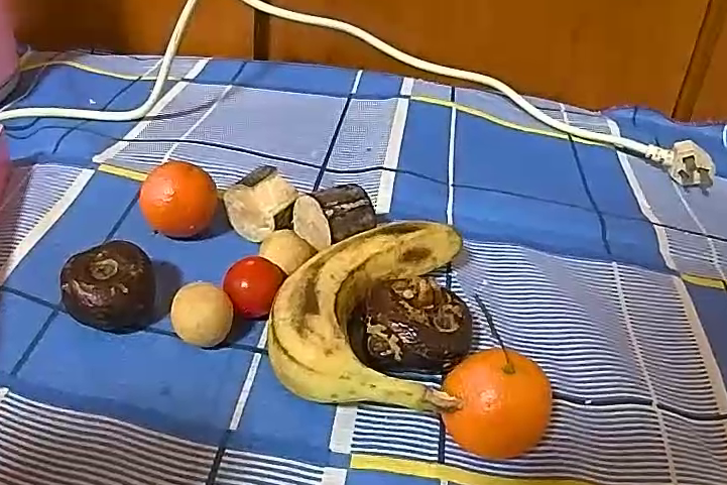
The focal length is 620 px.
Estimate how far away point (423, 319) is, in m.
0.245
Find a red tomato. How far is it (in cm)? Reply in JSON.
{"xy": [251, 280], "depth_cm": 25.3}
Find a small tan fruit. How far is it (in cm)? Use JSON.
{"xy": [201, 313], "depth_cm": 23.7}
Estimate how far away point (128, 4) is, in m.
0.475
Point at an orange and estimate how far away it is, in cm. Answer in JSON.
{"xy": [503, 390], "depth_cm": 21.2}
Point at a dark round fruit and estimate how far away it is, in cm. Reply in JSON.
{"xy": [105, 285], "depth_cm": 23.3}
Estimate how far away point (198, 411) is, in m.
0.222
